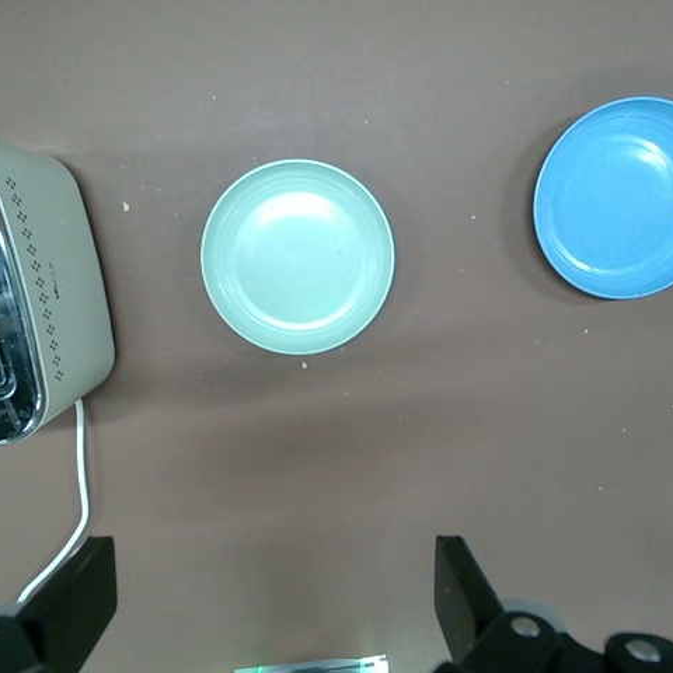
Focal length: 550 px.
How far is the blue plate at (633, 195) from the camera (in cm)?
54.7
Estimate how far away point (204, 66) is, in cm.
54.1
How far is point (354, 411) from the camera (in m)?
0.62
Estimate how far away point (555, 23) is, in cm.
53.1
